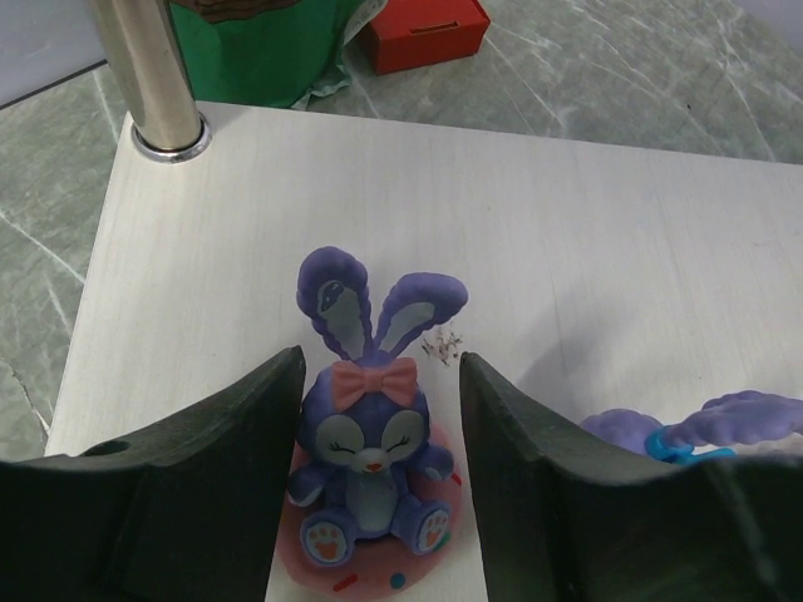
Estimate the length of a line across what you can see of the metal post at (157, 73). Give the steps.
Actual size ≈ 2.4 cm
Edges: (120, 86), (183, 65)
Apparent size = √((183 − 120)² + (86 − 65)²) = 66 px
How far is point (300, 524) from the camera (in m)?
0.13
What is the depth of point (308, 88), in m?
0.30
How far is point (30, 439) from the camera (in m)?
0.21
